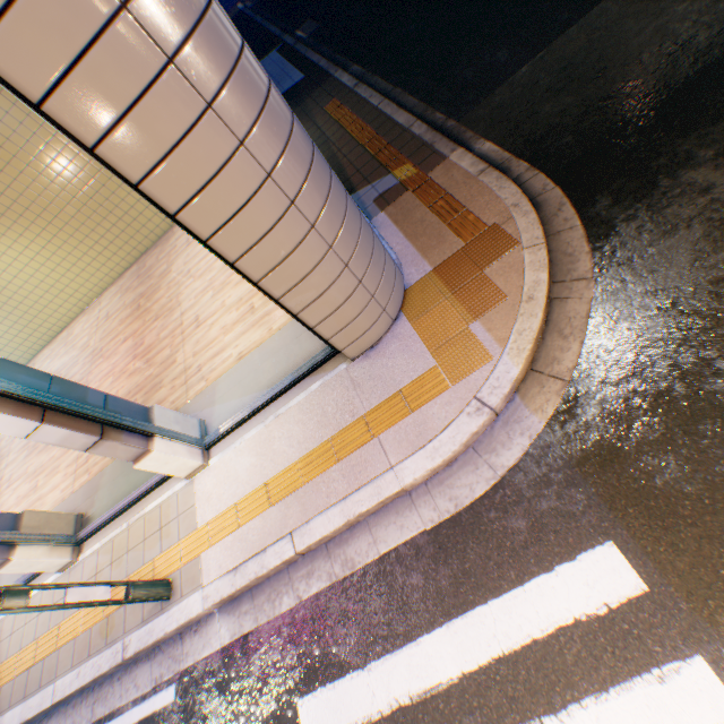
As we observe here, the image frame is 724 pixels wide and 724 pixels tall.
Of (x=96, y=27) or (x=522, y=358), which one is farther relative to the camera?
(x=522, y=358)

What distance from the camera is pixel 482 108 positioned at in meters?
5.70

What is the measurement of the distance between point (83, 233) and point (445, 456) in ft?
34.3

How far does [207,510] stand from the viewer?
472cm

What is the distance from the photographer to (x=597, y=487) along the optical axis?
2943 mm

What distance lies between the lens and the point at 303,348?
5.12m

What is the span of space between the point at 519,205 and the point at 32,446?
36.3 ft

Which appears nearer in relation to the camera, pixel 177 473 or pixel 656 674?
pixel 656 674

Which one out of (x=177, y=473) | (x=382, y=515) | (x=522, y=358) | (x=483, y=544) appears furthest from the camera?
(x=177, y=473)

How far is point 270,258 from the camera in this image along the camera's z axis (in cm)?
312

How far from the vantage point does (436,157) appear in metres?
5.43

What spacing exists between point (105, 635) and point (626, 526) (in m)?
6.13

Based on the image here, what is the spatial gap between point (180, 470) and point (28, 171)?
7.96 metres

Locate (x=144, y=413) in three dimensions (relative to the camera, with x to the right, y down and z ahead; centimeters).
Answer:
(-284, 67, 472)

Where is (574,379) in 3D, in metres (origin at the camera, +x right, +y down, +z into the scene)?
(1.98, 0.16, 3.37)

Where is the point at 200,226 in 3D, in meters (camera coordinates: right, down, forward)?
(-1.22, -1.02, 2.73)

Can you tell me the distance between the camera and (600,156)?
4.25 meters

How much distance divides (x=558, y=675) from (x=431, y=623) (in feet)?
3.16

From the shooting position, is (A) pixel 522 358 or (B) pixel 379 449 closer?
(A) pixel 522 358

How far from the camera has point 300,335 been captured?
17.3ft

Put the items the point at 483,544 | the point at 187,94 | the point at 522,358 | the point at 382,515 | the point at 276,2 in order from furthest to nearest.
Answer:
the point at 276,2
the point at 382,515
the point at 522,358
the point at 483,544
the point at 187,94

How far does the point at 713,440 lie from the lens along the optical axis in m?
2.71

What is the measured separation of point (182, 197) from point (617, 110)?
5114 mm
